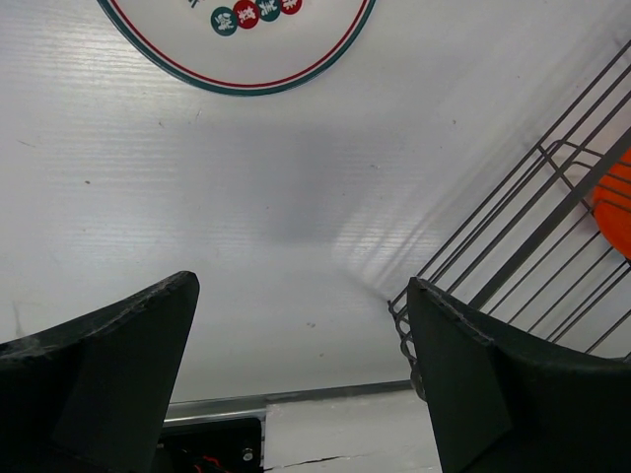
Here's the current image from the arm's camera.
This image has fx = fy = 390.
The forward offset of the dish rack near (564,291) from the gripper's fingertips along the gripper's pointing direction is 5.9in.
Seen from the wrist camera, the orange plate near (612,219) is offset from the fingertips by 11.1in right.
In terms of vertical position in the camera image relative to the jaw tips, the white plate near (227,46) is further up.
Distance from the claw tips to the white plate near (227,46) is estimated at 7.1in.
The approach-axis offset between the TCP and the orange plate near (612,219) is 6.4in.
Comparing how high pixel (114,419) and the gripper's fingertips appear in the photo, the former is lower.
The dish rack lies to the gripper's right.
